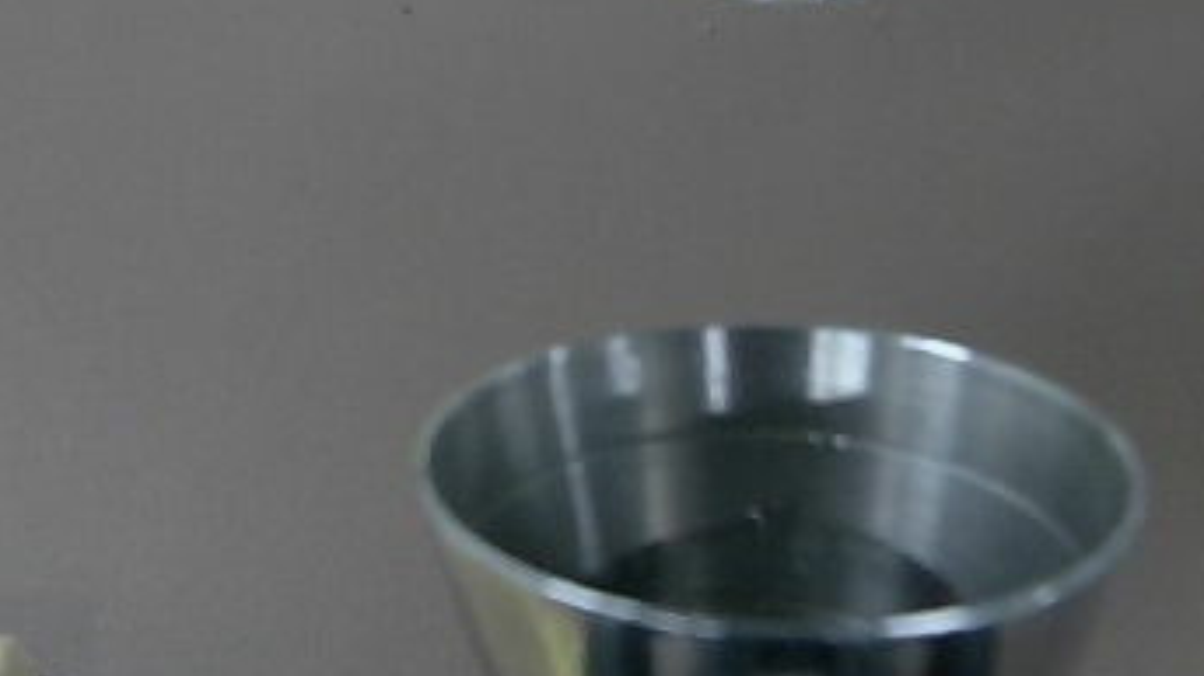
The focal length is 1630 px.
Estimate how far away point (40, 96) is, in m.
0.491
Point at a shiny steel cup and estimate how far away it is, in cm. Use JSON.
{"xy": [771, 572], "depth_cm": 13.0}
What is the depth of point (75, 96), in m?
0.490
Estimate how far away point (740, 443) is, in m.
0.132
